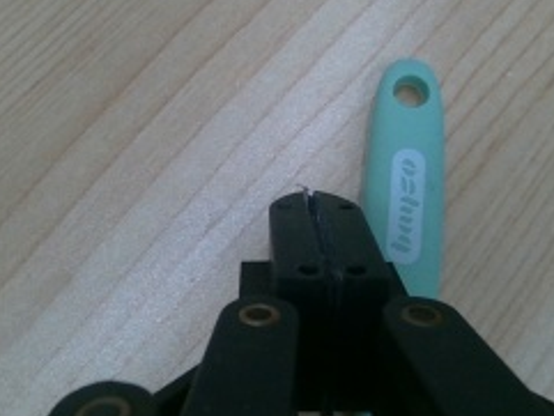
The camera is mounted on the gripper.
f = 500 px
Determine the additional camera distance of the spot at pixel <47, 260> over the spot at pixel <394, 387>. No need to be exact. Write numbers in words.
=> Four centimetres
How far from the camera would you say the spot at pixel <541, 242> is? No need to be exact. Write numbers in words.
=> Eleven centimetres
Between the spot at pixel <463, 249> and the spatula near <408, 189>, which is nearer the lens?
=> The spatula near <408, 189>
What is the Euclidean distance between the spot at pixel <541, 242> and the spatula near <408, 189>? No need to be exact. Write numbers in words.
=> Four centimetres
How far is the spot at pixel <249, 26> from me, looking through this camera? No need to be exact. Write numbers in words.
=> Twelve centimetres
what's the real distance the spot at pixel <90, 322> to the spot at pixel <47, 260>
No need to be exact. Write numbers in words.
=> Two centimetres
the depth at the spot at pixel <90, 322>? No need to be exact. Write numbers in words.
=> Eleven centimetres
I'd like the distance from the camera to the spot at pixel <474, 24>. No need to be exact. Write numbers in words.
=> Twelve centimetres
